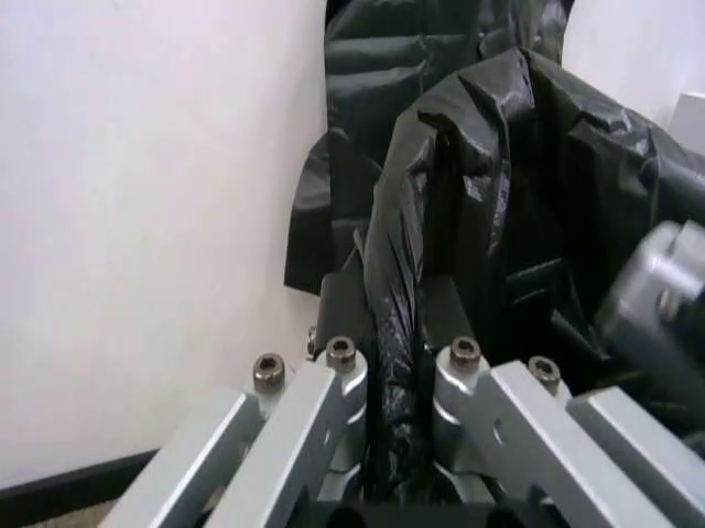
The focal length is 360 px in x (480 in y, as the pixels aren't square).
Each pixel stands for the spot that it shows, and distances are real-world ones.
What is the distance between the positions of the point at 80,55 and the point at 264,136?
147 millimetres

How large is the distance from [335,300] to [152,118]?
10.68 inches

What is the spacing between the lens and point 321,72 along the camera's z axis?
330mm

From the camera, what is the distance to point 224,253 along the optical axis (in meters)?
0.360

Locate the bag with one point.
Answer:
[518, 165]

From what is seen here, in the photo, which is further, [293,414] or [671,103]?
[671,103]

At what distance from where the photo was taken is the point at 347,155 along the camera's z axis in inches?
12.87

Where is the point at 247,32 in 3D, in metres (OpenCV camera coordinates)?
(-0.087, -0.146, 0.300)

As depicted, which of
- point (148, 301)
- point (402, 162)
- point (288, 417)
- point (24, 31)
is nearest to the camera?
point (288, 417)

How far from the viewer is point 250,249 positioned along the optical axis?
366mm

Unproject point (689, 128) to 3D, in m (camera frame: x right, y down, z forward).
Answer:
(0.419, -0.125, 0.440)

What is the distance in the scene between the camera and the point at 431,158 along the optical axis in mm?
124

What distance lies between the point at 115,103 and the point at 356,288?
0.284 m

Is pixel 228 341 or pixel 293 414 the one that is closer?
pixel 293 414

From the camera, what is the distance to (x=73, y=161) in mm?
300

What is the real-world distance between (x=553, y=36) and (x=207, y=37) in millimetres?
336

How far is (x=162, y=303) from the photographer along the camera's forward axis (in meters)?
0.365

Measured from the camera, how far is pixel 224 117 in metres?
0.316
